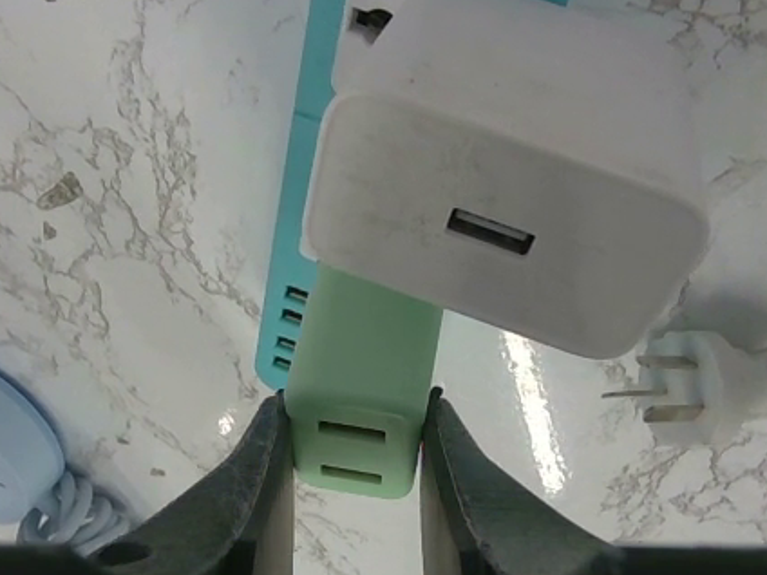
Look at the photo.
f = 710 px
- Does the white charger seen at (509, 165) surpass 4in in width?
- nope
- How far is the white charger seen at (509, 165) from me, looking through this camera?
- approximately 9.2cm
